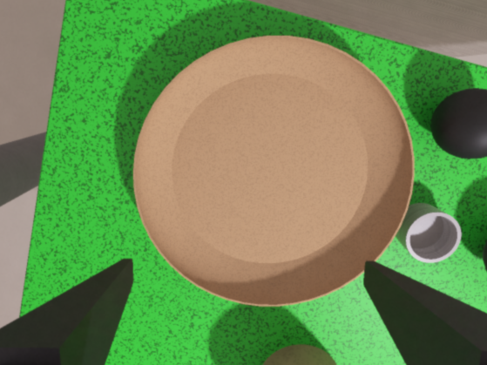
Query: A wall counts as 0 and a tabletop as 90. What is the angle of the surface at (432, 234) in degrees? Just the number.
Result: 90
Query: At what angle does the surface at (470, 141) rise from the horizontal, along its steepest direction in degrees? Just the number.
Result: 37
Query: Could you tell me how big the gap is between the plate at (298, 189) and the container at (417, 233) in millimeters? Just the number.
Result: 12
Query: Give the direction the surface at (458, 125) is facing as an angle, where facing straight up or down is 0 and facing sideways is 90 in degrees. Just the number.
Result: 50
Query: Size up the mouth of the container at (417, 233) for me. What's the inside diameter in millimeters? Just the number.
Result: 41
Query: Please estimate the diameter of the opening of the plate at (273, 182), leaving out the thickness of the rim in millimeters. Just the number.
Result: 229
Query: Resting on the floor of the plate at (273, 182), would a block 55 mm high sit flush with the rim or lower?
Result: no
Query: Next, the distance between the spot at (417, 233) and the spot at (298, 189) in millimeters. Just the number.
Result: 120
